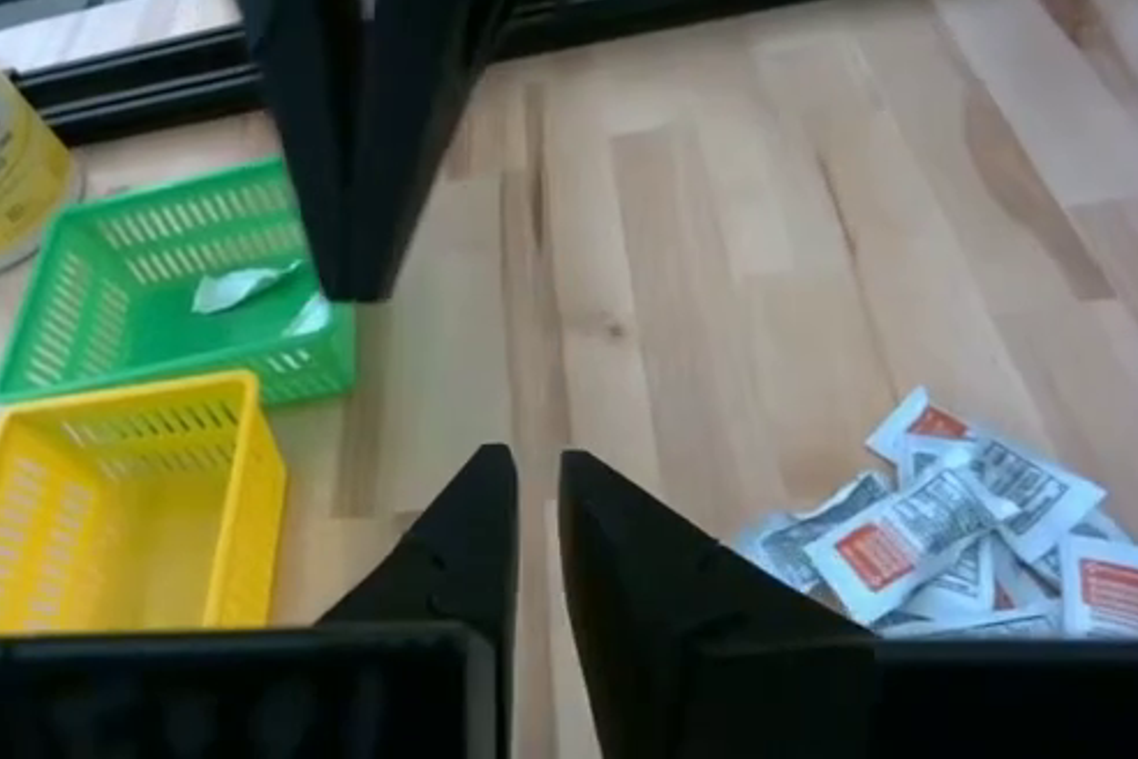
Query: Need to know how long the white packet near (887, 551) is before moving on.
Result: Roughly 57 millimeters at its longest.
